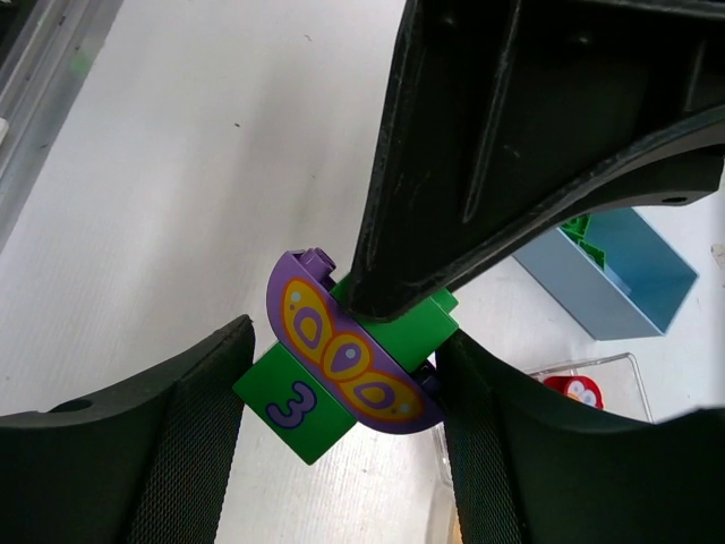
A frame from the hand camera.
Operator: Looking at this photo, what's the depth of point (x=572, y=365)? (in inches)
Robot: Around 16.0 in.
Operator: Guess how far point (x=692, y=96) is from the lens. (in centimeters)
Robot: I'd estimate 8.6 cm.
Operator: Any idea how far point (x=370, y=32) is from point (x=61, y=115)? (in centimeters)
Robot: That's roughly 28.0 cm.
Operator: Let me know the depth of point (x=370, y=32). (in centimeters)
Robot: Looks like 42.8 cm.
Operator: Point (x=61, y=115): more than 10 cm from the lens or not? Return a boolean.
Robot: true
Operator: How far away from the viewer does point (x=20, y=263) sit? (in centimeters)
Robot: Approximately 30.8 cm.
